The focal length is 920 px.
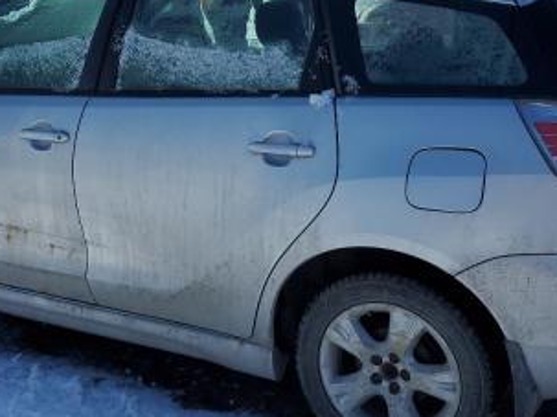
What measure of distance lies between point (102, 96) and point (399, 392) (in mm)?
1508

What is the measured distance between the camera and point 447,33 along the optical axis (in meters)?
2.88

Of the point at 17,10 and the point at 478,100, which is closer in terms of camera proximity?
the point at 478,100

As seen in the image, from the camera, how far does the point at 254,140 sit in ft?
9.95

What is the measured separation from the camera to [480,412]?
9.49 ft

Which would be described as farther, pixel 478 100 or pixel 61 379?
pixel 61 379

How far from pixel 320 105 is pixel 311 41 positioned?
240mm

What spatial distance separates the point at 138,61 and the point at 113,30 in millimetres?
181

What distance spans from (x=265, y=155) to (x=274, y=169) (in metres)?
0.06

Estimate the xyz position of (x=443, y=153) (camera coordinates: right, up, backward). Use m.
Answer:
(0.50, 0.17, -2.77)

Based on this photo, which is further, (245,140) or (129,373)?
(129,373)

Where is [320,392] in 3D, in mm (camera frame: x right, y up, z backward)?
(144, -626, -3123)

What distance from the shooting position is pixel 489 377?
2.87 metres

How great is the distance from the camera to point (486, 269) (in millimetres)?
2749

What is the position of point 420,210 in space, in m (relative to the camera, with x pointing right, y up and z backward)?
(0.43, -0.01, -2.78)

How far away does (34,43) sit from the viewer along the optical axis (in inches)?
143

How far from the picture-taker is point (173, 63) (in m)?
3.30

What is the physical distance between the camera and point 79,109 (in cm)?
340

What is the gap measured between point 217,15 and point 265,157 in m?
0.59

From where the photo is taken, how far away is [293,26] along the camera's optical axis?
309 cm

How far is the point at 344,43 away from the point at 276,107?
304 mm
